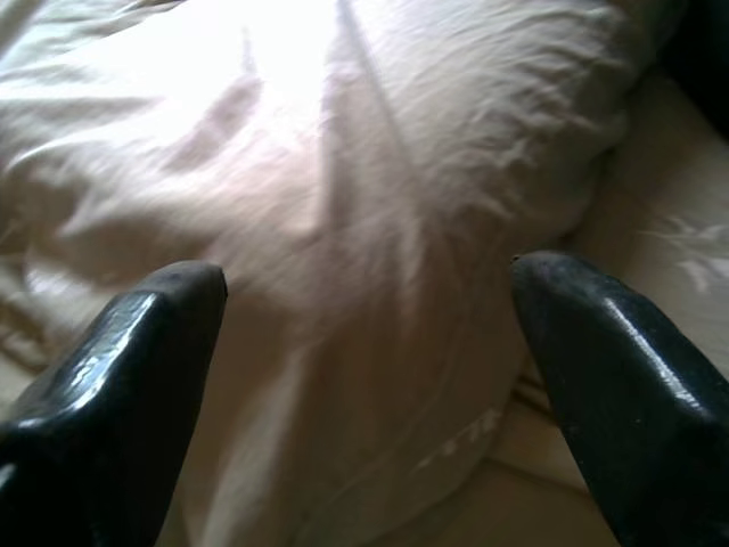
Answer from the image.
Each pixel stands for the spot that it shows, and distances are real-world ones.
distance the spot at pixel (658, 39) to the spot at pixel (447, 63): 30.2 cm.
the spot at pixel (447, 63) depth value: 26.6 cm.
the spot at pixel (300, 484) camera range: 18.5 cm.
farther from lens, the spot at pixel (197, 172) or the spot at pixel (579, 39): The spot at pixel (579, 39).
